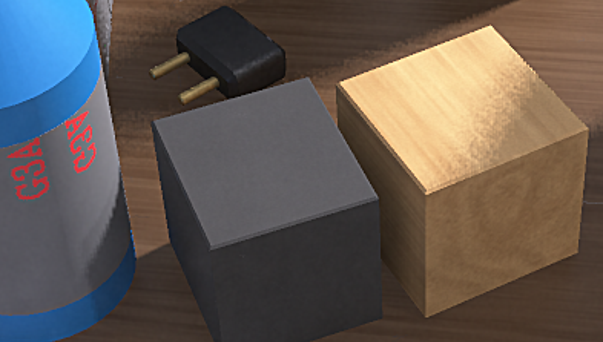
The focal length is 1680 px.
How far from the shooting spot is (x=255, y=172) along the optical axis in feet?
1.716

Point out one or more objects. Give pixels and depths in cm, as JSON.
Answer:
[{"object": "bottle", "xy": [2, 126], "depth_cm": 48.6}, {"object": "plug", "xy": [226, 55], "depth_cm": 62.9}]

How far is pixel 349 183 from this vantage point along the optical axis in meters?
0.517

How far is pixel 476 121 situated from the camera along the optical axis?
0.532 meters

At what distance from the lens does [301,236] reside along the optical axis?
512 mm

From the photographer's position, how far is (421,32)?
0.657 meters

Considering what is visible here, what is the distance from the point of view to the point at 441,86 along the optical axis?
544 mm

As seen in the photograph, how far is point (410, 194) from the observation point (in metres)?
0.522

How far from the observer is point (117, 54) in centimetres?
65.7
